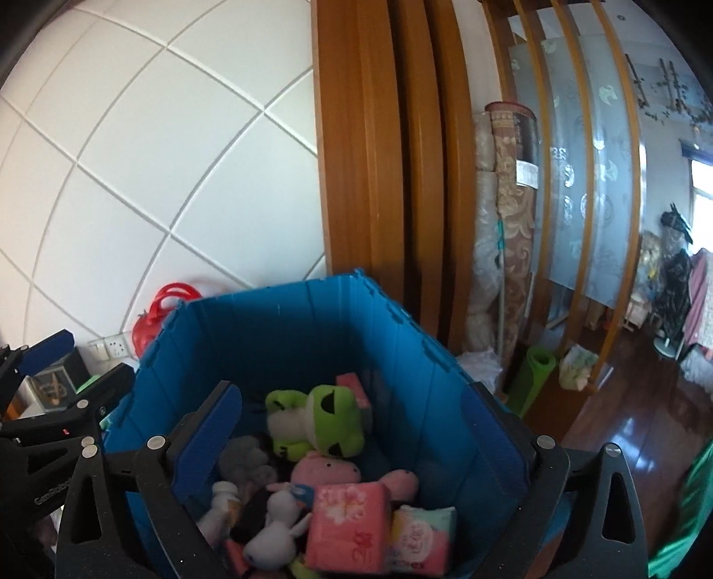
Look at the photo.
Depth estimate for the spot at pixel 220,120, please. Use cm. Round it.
55 cm.

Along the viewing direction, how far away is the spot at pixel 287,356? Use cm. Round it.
61 cm.

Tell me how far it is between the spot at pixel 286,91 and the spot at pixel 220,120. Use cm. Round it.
20 cm.

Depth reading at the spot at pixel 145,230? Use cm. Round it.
58 cm.

